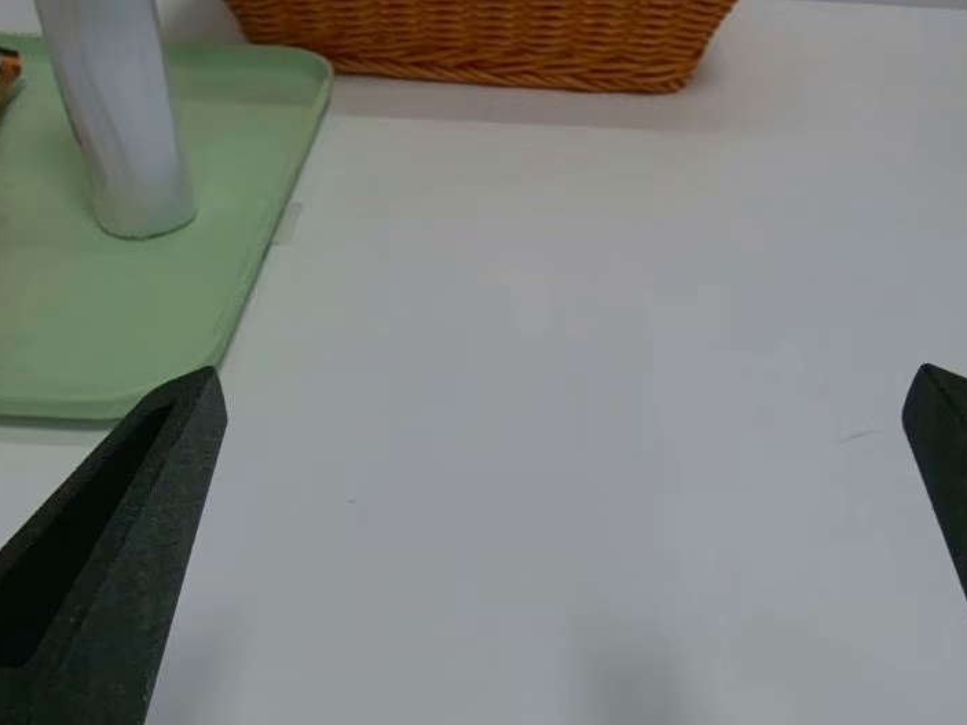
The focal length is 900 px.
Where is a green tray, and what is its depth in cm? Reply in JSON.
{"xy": [107, 319], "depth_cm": 29.5}
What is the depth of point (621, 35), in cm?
41.9
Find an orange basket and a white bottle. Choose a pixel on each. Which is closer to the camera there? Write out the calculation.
Orange basket: at (528, 10), depth ≈ 41.0 cm
White bottle: at (156, 191), depth ≈ 31.9 cm
Compare the depths: 31.9 < 41.0
Closer to the camera: white bottle
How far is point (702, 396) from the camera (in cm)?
28.2
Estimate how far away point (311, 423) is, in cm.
26.7
